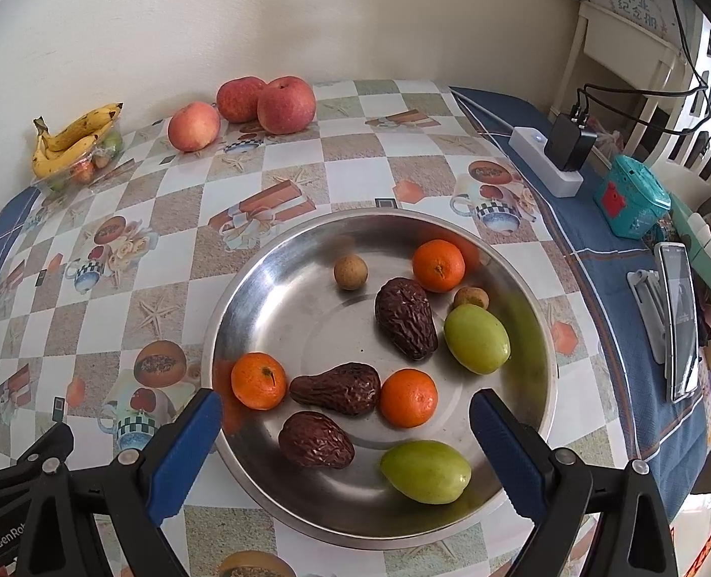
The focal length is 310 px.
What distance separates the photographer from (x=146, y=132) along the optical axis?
16.30 inches

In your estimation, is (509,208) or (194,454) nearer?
(194,454)

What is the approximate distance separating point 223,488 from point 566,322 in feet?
0.996

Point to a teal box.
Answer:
[633, 203]

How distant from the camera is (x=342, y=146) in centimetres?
33.2

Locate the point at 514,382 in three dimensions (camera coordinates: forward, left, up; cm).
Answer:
(19.8, -11.7, -6.7)

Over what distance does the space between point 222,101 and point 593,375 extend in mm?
543

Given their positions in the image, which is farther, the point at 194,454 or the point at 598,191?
the point at 598,191

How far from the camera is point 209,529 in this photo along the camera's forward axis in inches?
5.72

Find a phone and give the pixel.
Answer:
[681, 322]

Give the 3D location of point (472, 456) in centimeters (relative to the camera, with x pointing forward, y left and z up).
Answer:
(17.7, -8.0, -11.2)

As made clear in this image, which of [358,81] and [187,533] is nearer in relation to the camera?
[187,533]

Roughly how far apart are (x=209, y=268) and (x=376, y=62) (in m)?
0.446

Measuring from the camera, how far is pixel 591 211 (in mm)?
310

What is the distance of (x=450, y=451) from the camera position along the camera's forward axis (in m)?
0.156

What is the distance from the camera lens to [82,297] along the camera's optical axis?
0.242 meters

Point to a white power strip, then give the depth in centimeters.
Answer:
(545,163), 31.9 centimeters

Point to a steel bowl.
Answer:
[295, 281]

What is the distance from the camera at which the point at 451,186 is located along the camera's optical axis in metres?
0.302

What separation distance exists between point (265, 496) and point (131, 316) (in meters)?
0.205

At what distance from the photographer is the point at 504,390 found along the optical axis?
0.198 metres
